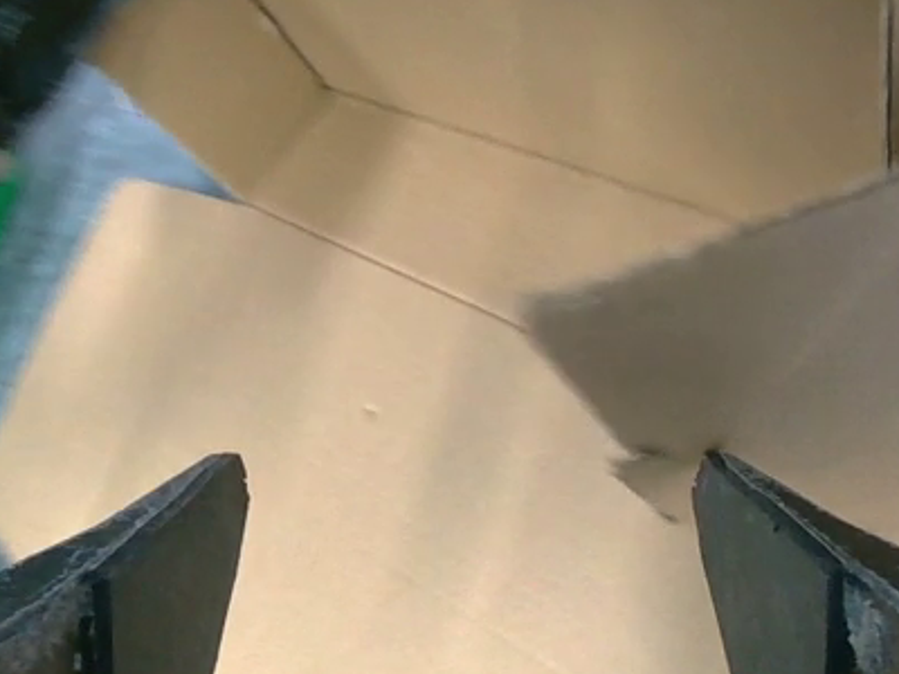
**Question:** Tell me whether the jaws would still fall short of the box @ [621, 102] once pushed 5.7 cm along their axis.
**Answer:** Yes

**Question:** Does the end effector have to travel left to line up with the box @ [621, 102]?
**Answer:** No

